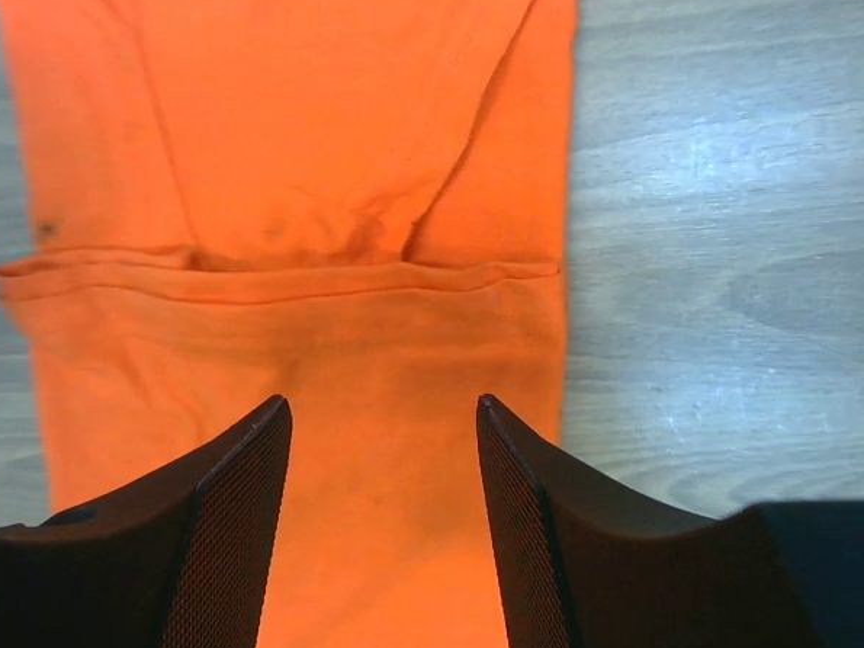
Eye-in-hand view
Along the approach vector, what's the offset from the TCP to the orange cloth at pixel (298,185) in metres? Roughly 0.095 m.
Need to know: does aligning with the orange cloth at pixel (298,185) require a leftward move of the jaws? Yep.
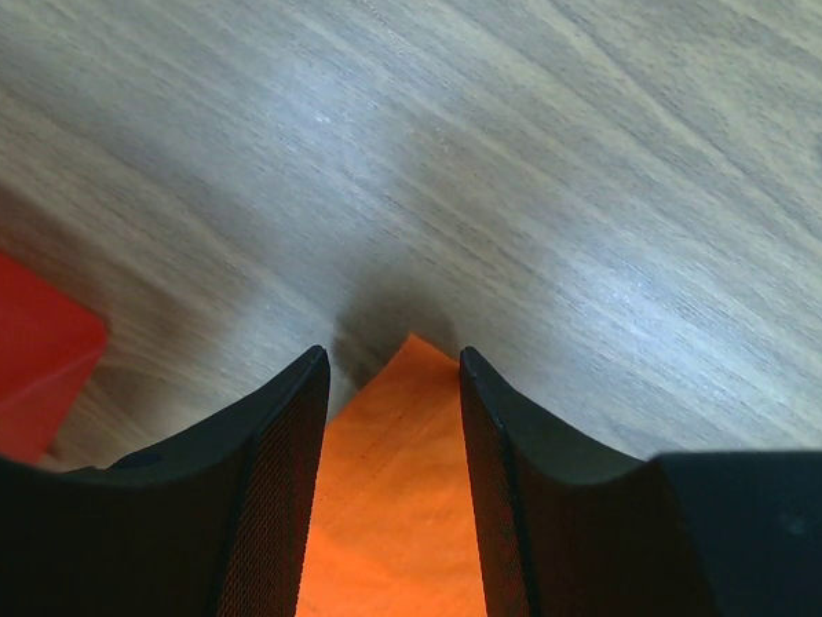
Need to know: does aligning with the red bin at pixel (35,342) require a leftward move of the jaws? Yep.
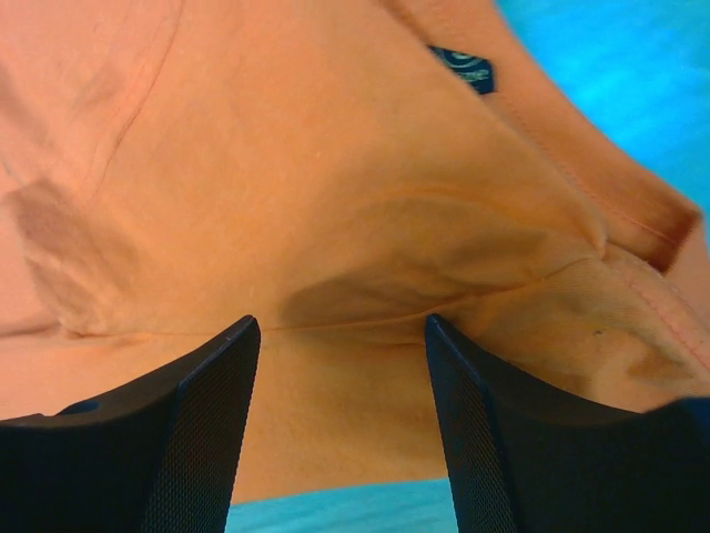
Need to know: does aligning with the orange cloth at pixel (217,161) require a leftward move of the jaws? Yep.
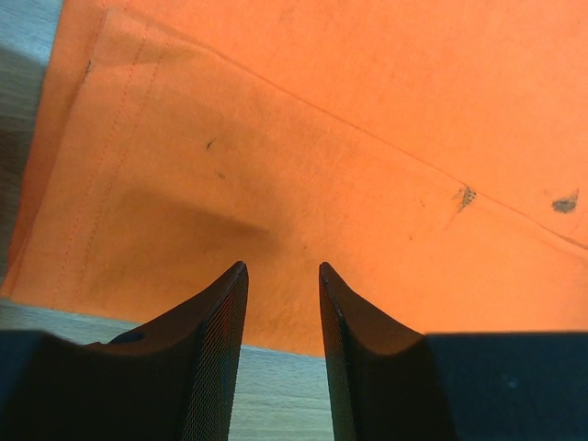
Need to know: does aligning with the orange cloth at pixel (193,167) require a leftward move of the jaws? Yep.
